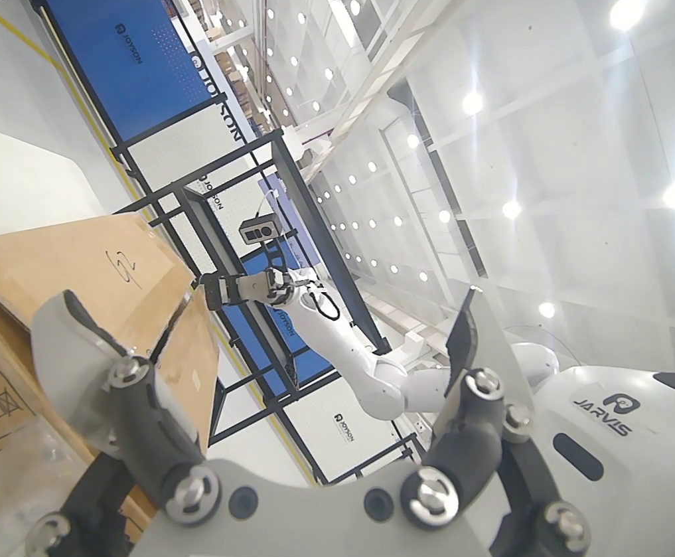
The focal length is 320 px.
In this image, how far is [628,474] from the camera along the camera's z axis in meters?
0.31

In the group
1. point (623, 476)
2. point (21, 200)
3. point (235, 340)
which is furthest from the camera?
point (235, 340)

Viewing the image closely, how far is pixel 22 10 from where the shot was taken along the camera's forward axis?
2.09 metres

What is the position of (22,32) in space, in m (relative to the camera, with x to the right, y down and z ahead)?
(-2.327, -1.836, 1.970)

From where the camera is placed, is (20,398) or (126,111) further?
(126,111)

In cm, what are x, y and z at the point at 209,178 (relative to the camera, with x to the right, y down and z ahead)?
(-118.0, -92.0, 283.9)

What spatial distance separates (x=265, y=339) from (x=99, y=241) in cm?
76.9

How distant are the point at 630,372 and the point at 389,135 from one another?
6673 millimetres

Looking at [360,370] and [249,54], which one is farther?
[249,54]

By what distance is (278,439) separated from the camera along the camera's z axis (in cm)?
323.4

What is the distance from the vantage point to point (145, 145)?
2767mm

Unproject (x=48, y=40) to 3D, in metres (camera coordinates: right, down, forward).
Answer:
(-2.493, -2.073, 2.368)

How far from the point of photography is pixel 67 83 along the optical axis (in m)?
2.42

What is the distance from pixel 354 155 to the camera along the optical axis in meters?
6.78

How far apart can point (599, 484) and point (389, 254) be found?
7.14 m

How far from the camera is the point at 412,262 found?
7359 mm

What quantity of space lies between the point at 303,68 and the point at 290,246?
512.5 centimetres

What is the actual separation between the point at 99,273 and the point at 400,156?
6851 millimetres

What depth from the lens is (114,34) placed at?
2532 mm

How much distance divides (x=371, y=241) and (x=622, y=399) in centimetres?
700.6

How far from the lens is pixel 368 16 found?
18.591 ft

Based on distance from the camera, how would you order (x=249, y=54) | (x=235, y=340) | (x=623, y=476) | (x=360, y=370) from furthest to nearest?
(x=249, y=54), (x=235, y=340), (x=360, y=370), (x=623, y=476)

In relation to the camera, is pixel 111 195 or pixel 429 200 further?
pixel 429 200
